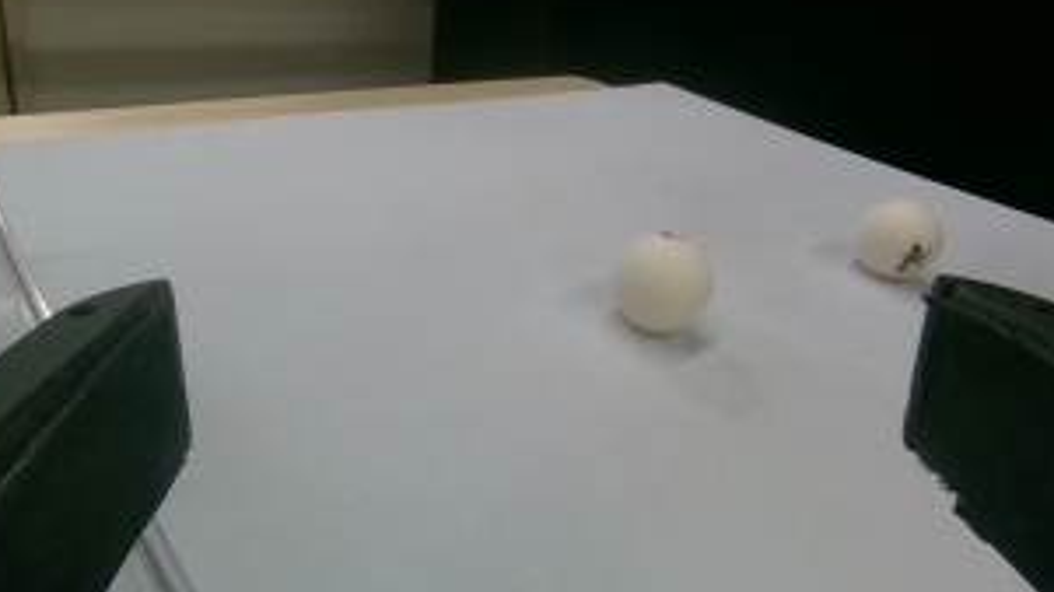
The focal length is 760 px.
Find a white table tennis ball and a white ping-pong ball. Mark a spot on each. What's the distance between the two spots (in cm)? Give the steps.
White table tennis ball: at (898, 232), depth ~ 36.7 cm
White ping-pong ball: at (663, 278), depth ~ 28.7 cm
Gap across the image ~ 13.7 cm
Depth gap = 36.7 - 28.7 = 8.0 cm
Straight-line distance = sqrt(gap across the image**2 + depth gap**2) = sqrt(13.7**2 + 8.0**2) = 15.9 cm
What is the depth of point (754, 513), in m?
0.22
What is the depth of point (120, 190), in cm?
34.8
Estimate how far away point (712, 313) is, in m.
0.33
